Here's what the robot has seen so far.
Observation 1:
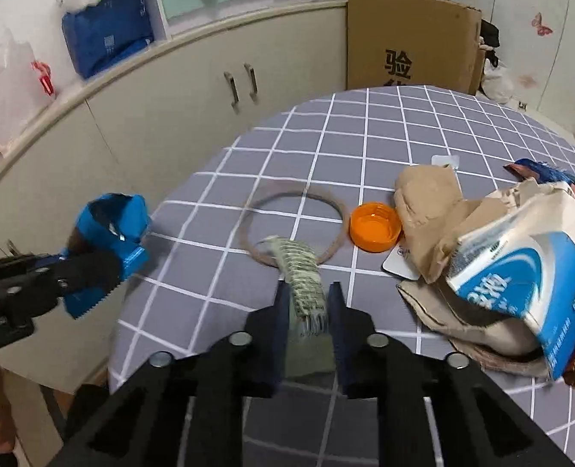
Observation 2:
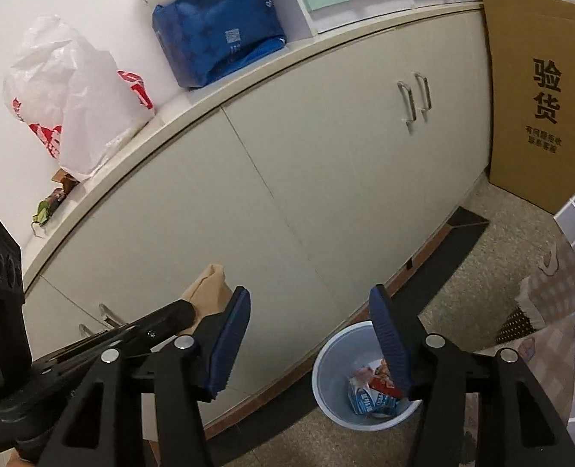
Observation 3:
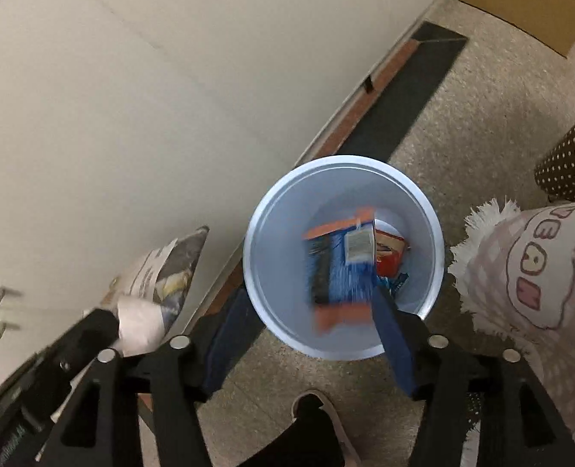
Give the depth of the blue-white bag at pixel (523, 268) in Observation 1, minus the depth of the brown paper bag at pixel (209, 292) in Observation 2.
-9.3 cm
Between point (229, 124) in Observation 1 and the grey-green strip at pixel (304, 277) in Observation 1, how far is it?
about 67.6 cm
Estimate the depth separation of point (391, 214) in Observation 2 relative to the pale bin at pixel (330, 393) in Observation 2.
about 8.6 cm
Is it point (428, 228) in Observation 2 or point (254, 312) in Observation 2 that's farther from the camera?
point (428, 228) in Observation 2
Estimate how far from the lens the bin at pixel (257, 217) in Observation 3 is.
about 33.9 cm
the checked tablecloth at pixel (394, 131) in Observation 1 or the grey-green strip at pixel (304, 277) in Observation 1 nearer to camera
the grey-green strip
